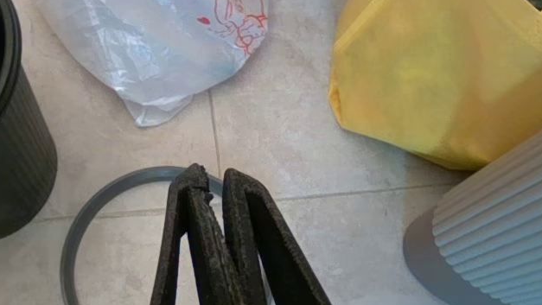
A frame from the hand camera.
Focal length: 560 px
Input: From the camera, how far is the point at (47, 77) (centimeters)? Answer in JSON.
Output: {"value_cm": 68.1}
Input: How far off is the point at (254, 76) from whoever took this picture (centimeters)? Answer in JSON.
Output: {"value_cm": 72.6}
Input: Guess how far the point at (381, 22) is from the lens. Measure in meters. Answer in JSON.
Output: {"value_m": 0.626}
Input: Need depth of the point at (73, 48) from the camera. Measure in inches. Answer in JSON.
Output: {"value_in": 25.0}
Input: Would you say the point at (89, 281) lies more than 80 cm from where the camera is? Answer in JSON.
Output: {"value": false}
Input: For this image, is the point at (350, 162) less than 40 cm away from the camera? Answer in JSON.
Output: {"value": false}
